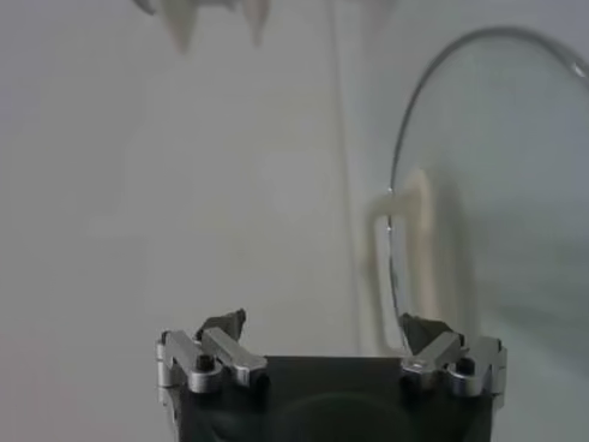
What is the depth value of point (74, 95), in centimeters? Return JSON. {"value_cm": 60.1}
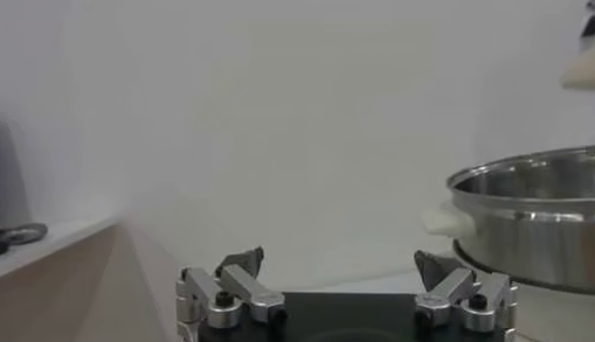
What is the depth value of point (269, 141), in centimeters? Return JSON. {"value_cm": 73.7}
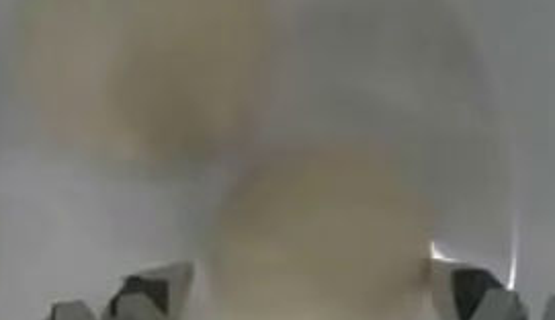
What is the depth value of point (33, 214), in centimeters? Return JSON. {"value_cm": 22.6}
